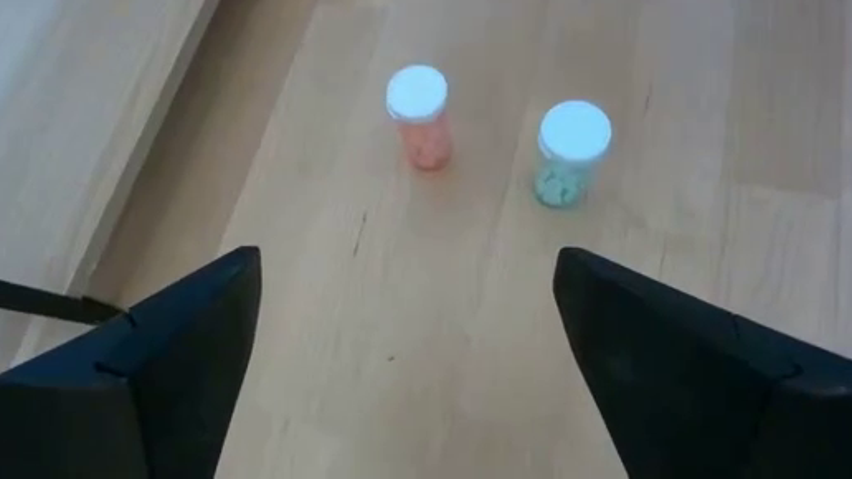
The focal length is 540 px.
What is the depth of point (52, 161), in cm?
28.1
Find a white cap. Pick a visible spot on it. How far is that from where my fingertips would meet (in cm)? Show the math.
Where the fingertips would meet: pixel (407, 280), depth ≈ 11.0 cm
White cap: pixel (416, 90), depth ≈ 23.2 cm
Forward = object depth − fingertip depth = 23.2 − 11.0 = 12.2 cm
Right of the fingertips ≈ 1.5 cm
Down from the fingertips ≈ -6.1 cm
Straight-line distance = √(forward² + right² + down²) = √(12.2² + 1.5² + (-6.1)²) = 13.7 cm
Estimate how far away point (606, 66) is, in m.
0.28
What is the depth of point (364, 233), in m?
0.28
